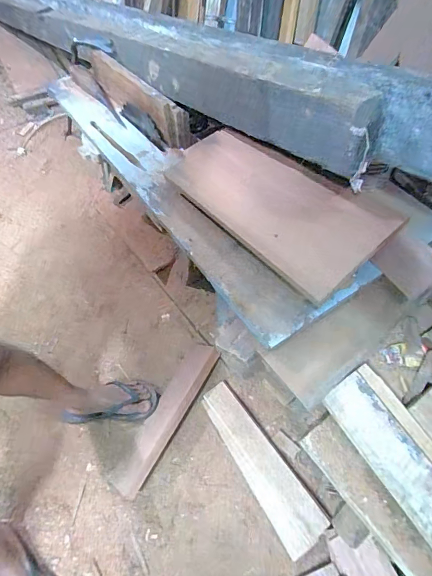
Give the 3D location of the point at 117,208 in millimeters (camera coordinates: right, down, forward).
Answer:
(-372, -299, 1383)

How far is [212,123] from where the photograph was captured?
87.0 cm

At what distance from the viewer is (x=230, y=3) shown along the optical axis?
59.01 inches

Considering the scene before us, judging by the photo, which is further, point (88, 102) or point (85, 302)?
point (85, 302)

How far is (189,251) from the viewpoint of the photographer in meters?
0.73

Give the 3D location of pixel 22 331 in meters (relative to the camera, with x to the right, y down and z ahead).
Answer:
(-0.665, 0.148, 1.255)

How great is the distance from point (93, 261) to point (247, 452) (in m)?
0.86

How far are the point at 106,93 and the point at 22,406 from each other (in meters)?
0.96

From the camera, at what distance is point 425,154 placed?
0.56 m

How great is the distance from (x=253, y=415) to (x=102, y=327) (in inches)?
22.91

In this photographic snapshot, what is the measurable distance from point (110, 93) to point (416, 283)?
0.93 m

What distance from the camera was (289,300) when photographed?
0.66 m

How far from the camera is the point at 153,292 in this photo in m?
1.27

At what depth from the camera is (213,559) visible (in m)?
0.92

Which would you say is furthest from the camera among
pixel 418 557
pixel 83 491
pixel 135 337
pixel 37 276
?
pixel 37 276

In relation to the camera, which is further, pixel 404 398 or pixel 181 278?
pixel 181 278

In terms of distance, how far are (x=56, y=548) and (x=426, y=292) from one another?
1.05m

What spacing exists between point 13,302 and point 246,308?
1016 mm

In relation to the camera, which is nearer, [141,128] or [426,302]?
[426,302]

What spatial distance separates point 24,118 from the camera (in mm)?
2013

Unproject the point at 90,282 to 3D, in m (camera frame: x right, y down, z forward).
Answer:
(-0.464, -0.020, 1.346)

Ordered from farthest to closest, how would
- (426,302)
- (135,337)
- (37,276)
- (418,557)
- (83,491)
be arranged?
(37,276) > (135,337) > (83,491) > (426,302) > (418,557)

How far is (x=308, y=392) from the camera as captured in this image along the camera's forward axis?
2.053 ft
